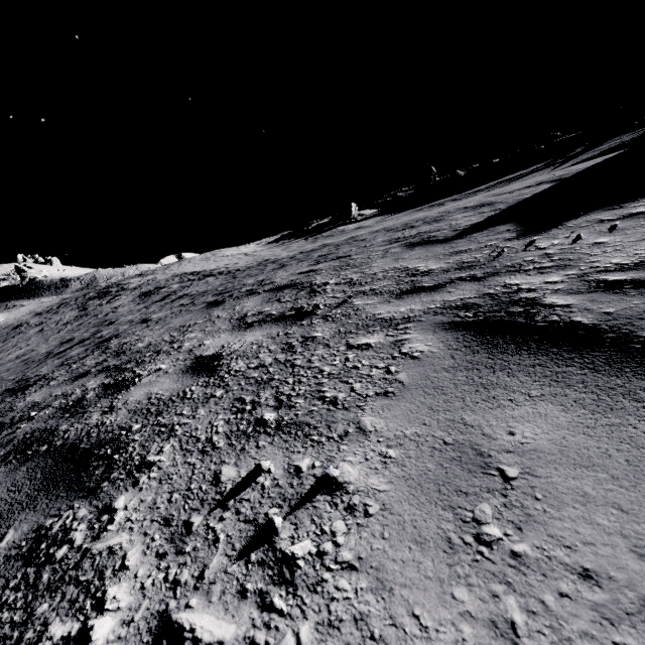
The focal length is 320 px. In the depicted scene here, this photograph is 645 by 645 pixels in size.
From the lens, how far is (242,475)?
125cm

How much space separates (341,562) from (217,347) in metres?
2.64

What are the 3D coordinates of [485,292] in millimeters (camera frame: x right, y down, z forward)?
(1188, -217, 2354)

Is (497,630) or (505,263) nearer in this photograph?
(497,630)

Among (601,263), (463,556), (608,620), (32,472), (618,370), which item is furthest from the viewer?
(601,263)

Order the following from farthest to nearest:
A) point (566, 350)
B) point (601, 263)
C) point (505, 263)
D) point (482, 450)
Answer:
point (505, 263)
point (601, 263)
point (566, 350)
point (482, 450)

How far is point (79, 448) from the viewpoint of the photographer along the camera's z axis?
1.92 metres

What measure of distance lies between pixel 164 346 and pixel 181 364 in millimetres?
1189

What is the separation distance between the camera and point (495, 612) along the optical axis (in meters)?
0.63

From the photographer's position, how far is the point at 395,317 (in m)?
2.42

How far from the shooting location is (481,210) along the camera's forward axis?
7652 millimetres

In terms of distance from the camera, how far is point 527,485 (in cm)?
86

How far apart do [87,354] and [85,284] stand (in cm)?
5150

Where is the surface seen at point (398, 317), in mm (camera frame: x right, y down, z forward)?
(567, -34, 2404)

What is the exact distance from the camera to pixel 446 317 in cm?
212

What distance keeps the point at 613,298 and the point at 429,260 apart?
2.42 metres

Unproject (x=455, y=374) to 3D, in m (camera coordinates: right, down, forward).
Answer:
(0.60, 0.24, 1.46)

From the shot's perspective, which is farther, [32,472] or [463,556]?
[32,472]

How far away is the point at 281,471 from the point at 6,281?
270 feet

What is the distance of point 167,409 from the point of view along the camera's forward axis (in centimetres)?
208

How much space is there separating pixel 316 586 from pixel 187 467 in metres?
0.85

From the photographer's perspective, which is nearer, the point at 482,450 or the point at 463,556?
the point at 463,556

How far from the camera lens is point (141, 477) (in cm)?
144
